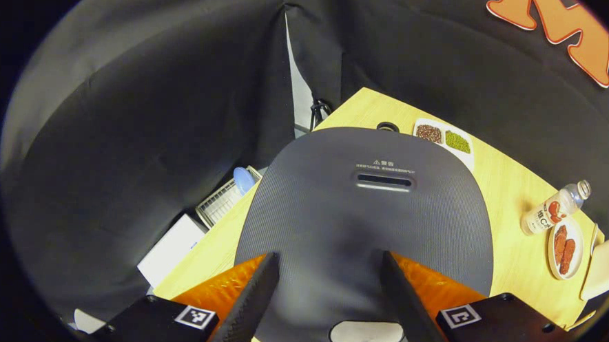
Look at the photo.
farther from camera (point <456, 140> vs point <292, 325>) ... point <456, 140>
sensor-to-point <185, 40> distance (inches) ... 17.2
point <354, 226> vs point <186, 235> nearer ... point <354, 226>
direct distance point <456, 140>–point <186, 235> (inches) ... 38.9
